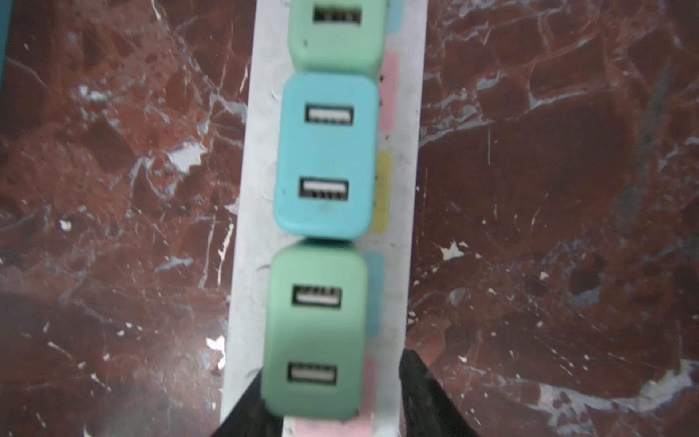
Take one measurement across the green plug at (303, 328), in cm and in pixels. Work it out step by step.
Actual size ≈ 2.5 cm
Opposite edges: (265, 325), (366, 333)
Apparent size = sqrt((366 - 265)^2 + (333 - 325)^2) = 101 px
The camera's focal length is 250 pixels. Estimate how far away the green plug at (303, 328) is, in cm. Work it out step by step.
Depth = focal length * actual size / apparent size = 250 * 2.5 / 101 = 6.2 cm
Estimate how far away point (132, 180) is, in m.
0.141
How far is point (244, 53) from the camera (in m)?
0.142
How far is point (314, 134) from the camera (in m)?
0.063
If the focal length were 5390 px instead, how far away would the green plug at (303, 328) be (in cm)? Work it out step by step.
Depth = focal length * actual size / apparent size = 5390 * 2.5 / 101 = 133.4 cm
